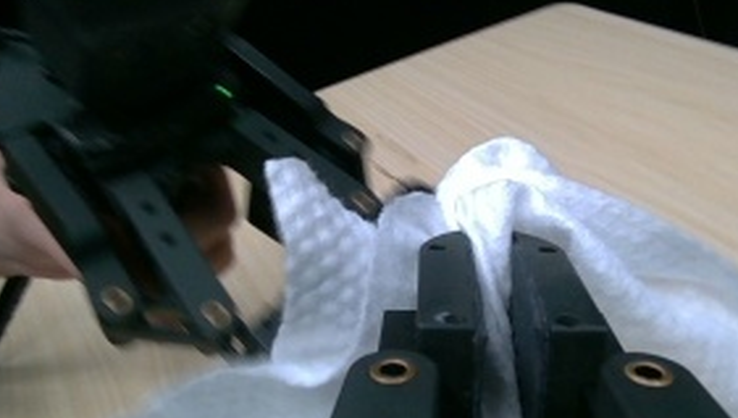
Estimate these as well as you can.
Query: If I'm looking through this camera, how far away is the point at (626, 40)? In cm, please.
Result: around 53.5 centimeters
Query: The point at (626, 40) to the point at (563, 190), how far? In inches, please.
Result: around 19.2 inches
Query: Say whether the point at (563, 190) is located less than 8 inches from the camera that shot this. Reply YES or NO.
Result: YES
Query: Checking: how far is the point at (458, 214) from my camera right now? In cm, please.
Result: around 11.7 centimeters
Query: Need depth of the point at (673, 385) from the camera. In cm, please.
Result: around 6.1 centimeters
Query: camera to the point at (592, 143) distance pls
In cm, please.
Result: around 40.2 centimeters
